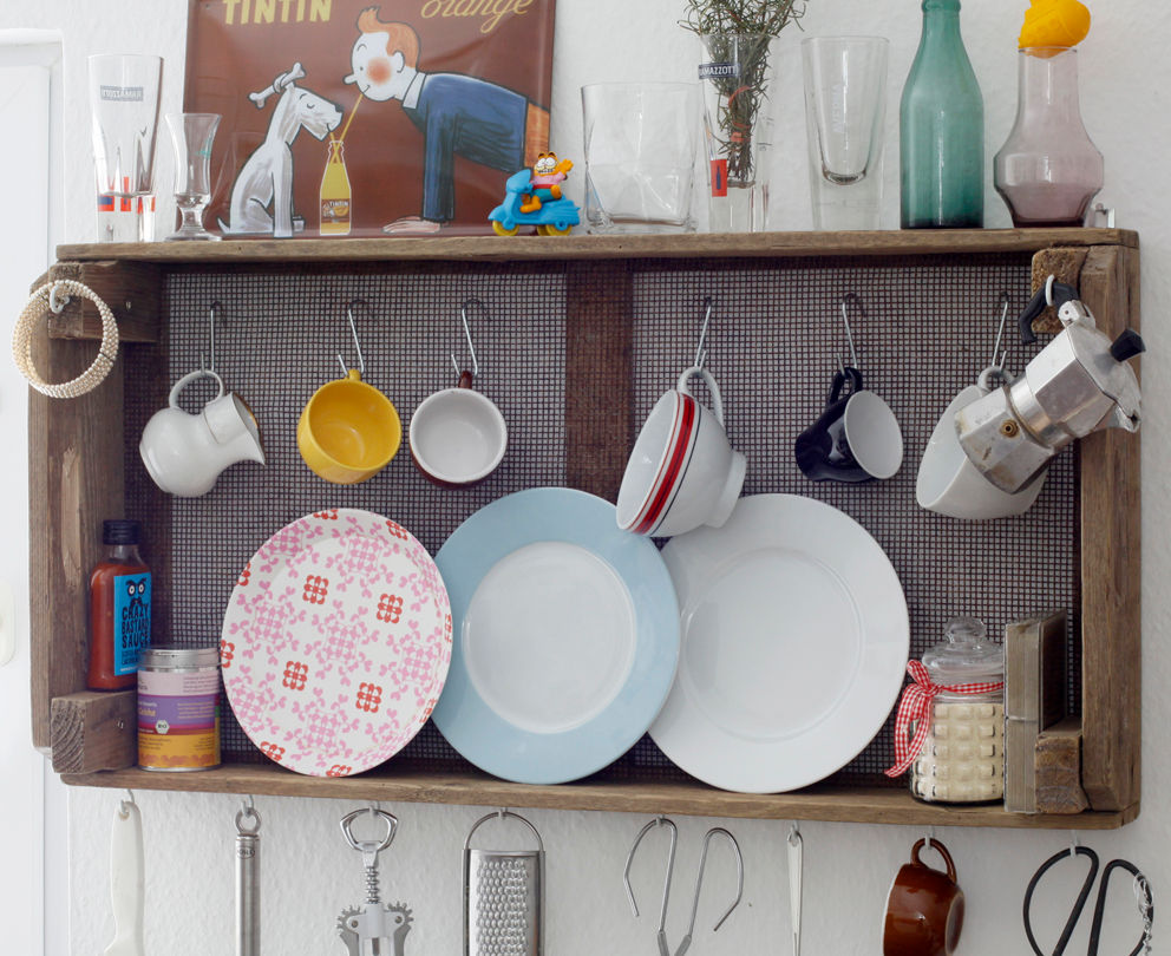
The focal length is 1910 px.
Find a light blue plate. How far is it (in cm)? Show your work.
Pixel: (531, 601)
Opposite edges: (541, 783), (560, 488)
Span in the image = sqrt((560 - 541)^2 + (783 - 488)^2) = 296 px
True span ≈ 22.9 cm
Distance = focal length * true span / span in the image = 1910 * 22.9 / 296 = 147.8 cm
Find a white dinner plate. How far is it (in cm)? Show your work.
Pixel: (780, 646)
Opposite edges: (747, 792), (811, 499)
Span in the image = sqrt((811 - 747)^2 + (792 - 499)^2) = 300 px
True span ≈ 22.8 cm
Distance = focal length * true span / span in the image = 1910 * 22.8 / 300 = 145.2 cm
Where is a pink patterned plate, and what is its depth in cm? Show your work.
Pixel: (335, 643)
Opposite edges: (309, 773), (364, 511)
Span in the image = sqrt((364 - 309)^2 + (773 - 511)^2) = 268 px
True span ≈ 21.1 cm
Distance = focal length * true span / span in the image = 1910 * 21.1 / 268 = 150.4 cm
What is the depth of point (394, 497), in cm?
153.0
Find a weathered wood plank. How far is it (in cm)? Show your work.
Pixel: (627, 246)
Opposite edges: (57, 254), (1131, 237)
Span in the image = sqrt((1131 - 57)^2 + (254 - 237)^2) = 1074 px
True span ≈ 77.7 cm
Distance = focal length * true span / span in the image = 1910 * 77.7 / 1074 = 138.2 cm
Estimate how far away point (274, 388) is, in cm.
155.0
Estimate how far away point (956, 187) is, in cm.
137.1
